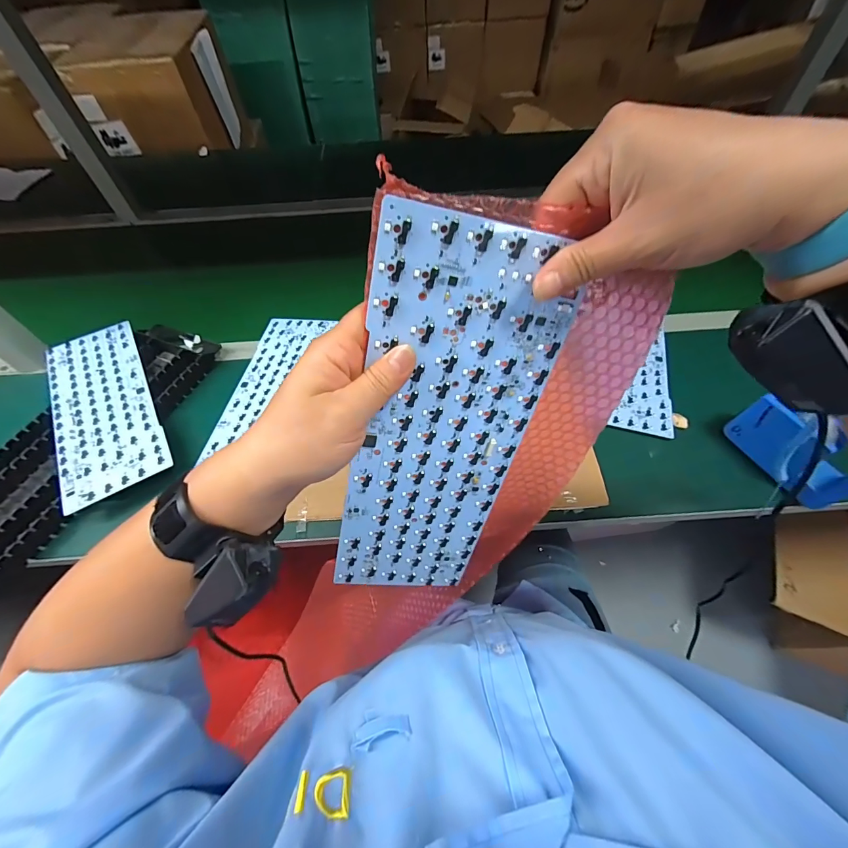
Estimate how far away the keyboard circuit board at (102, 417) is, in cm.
52.8
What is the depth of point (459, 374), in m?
0.272
